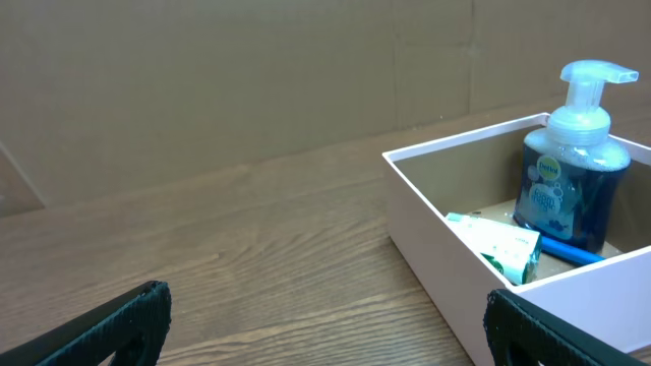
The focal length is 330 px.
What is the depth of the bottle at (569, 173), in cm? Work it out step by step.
Physical size: about 15.5 cm
Edge pixels: (549, 236), (605, 62)
Apparent size = sqrt((605 - 549)^2 + (236 - 62)^2) = 183 px
Depth = focal length * physical size / apparent size = 330 * 15.5 / 183 = 28.0 cm
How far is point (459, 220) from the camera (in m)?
0.33
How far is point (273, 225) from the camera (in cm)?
43.1
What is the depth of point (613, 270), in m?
0.17
